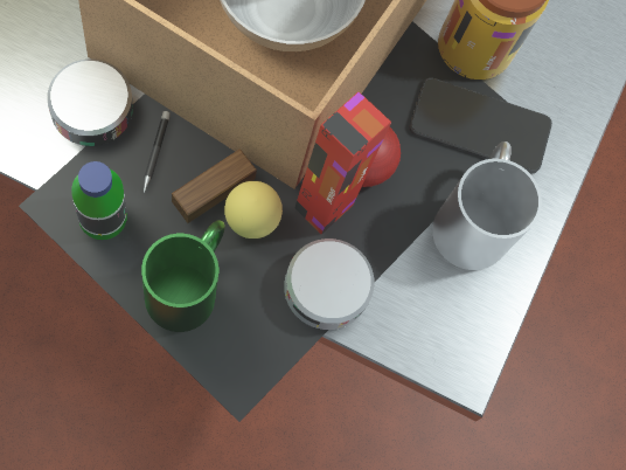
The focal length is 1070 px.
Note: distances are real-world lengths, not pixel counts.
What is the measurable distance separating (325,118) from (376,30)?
0.091 m

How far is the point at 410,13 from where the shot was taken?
1119 mm

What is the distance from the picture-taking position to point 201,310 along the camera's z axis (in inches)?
38.72

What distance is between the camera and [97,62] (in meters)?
1.078

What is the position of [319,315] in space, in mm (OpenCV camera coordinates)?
(6, 76, 1024)

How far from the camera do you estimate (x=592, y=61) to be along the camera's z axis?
1.188m

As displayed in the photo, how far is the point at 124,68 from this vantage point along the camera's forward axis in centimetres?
108.5

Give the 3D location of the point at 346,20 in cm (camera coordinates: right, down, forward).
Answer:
(3.4, -22.3, 112.3)

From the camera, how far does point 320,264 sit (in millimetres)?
1039

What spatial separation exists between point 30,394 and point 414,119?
34.26 inches

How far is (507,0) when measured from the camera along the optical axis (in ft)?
3.381

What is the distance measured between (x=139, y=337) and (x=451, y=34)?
2.752 feet

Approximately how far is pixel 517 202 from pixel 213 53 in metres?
0.337

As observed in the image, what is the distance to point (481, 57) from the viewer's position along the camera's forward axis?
111.1cm
